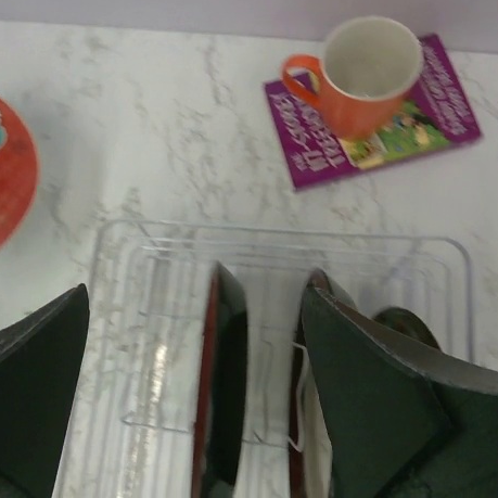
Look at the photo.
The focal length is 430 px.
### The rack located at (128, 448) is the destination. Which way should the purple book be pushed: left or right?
left

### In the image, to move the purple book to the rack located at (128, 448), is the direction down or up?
down

